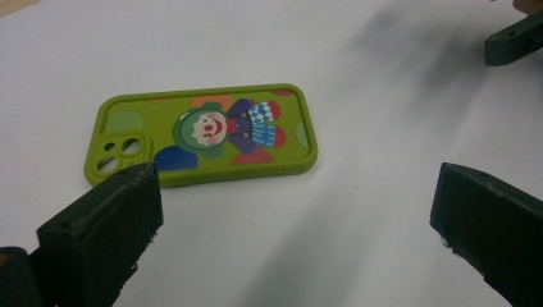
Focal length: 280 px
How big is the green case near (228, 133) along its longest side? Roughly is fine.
15 centimetres
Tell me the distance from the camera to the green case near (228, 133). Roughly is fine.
19 centimetres
